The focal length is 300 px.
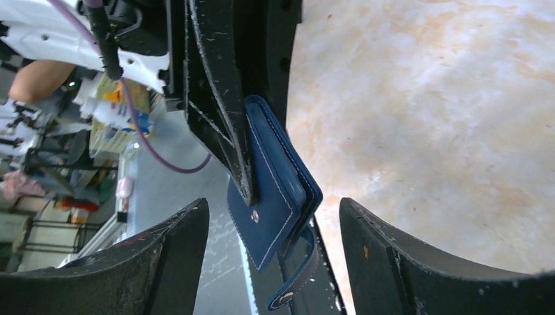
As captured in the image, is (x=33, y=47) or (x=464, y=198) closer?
(x=464, y=198)

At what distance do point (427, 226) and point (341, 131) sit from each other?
0.15m

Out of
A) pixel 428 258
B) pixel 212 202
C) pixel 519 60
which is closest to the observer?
pixel 428 258

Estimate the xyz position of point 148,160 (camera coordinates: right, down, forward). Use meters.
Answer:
(-0.320, 0.007, 0.750)

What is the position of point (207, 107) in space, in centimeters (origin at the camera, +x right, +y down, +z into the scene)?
(-4.5, -3.2, 19.5)

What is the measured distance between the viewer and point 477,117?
262 mm

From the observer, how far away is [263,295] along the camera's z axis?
1.212 feet

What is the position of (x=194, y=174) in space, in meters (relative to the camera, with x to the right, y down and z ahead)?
(-0.156, 0.032, 0.573)

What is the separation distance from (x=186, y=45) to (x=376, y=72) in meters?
0.25

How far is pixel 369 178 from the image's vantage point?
0.32m

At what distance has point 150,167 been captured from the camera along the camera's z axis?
724mm

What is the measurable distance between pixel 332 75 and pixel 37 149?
2.92 meters

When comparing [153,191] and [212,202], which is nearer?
[212,202]

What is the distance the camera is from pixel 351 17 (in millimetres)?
406

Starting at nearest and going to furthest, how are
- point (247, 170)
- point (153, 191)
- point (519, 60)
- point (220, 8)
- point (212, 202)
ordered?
1. point (220, 8)
2. point (247, 170)
3. point (519, 60)
4. point (212, 202)
5. point (153, 191)

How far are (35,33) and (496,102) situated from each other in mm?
500

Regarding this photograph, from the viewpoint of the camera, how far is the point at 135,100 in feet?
2.73

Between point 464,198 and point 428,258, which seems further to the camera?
point 464,198

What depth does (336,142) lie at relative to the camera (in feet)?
1.20

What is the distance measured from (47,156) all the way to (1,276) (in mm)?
3150

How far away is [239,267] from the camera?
414 millimetres

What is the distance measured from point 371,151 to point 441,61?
11.3cm

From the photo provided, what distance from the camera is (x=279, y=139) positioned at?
0.16 meters
